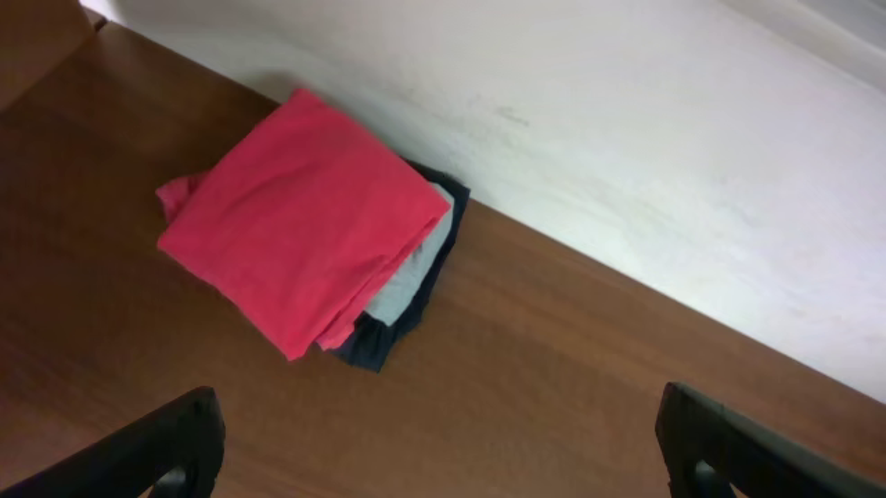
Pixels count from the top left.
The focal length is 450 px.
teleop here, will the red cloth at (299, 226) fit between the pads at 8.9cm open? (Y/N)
N

